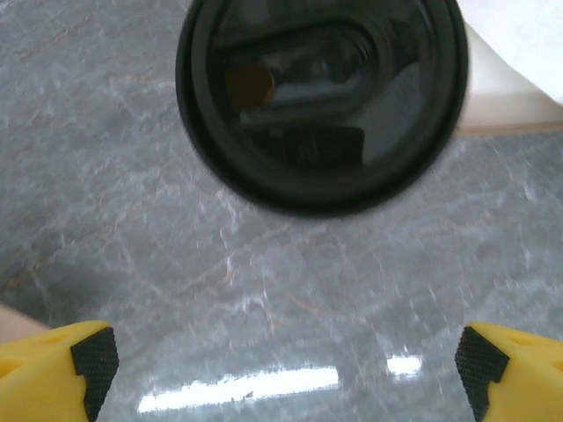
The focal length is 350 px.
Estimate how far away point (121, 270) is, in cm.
23.4
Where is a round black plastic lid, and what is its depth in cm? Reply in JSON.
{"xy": [319, 105], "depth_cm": 9.0}
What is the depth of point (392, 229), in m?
0.22
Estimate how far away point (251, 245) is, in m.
0.23
